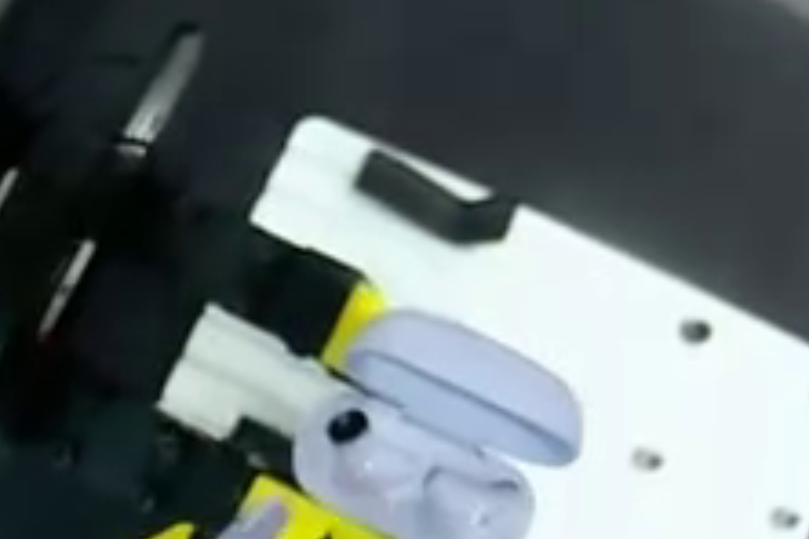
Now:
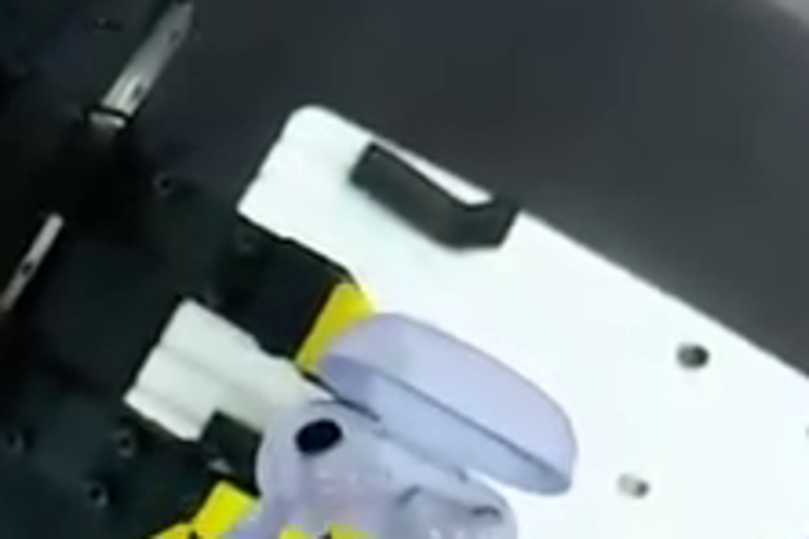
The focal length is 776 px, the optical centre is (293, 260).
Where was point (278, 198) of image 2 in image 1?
[289, 208]
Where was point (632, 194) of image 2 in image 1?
[625, 180]
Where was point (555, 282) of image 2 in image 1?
[558, 268]
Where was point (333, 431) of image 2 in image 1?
[361, 420]
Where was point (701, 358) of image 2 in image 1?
[703, 333]
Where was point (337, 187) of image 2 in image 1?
[343, 194]
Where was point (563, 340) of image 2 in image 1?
[568, 324]
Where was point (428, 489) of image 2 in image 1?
[448, 469]
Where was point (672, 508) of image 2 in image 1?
[684, 477]
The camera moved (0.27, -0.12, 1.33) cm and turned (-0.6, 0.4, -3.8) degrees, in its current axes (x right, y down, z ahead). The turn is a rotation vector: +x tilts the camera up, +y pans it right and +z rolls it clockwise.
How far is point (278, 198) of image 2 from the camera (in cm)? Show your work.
Match in image 1: (289, 208)
Lens distortion: small
Without the rotation = (289, 208) rotated by (0.6, -0.4, 3.8) degrees = (287, 200)
Parallax in x = 287 - 278 = 9 px, too small to triangulate
Depth by eye ≈ 31.4 cm
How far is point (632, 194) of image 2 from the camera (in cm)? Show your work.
Match in image 1: (625, 180)
Lens distortion: too large to triangulate
Depth by eye ≈ 31.1 cm
